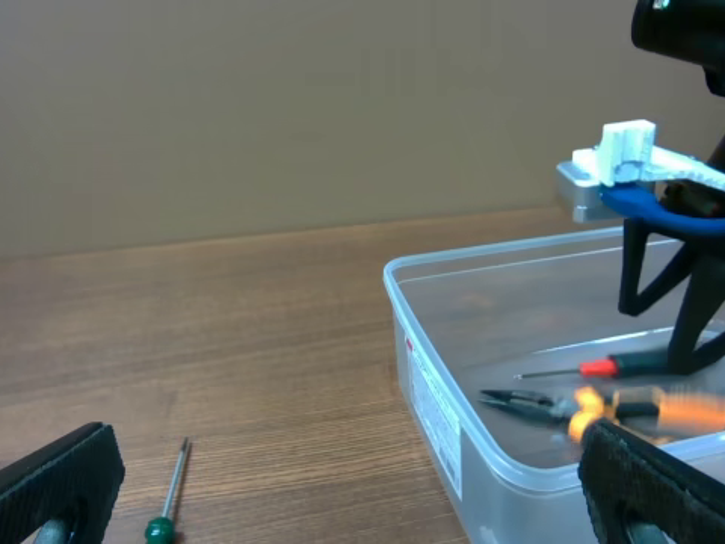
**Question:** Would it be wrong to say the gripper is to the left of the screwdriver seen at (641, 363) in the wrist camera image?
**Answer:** no

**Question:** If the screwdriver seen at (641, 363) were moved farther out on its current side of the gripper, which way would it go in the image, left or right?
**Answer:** right

